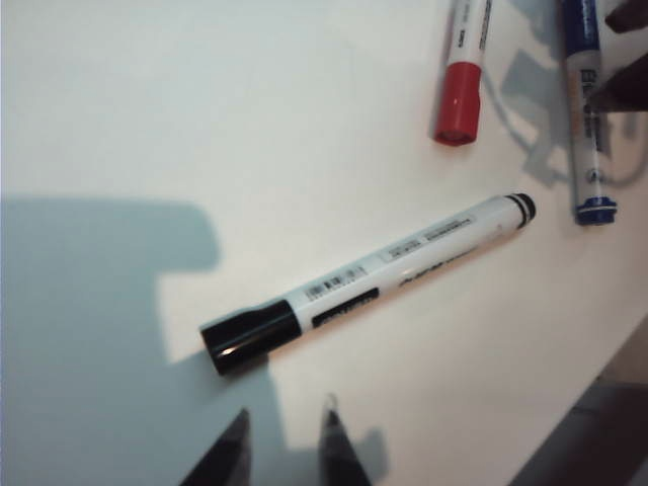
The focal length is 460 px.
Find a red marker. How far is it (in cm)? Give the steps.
Pixel: (458, 122)
Opposite edges: (447, 69), (480, 74)
Size in pixels = sqrt((480 - 447)**2 + (74 - 69)**2) = 33 px
True size ~ 1.4 cm
Distance = focal length * true size / size in pixels = 460 * 1.4 / 33 = 19.5 cm
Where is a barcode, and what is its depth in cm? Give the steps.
Pixel: (349, 275)
Opposite edges: (307, 295), (364, 269)
Size in pixels = sqrt((364 - 307)**2 + (295 - 269)**2) = 63 px
True size ~ 2.4 cm
Distance = focal length * true size / size in pixels = 460 * 2.4 / 63 = 17.5 cm
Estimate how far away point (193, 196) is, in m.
0.166
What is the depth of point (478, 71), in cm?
19.3
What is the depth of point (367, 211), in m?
0.185
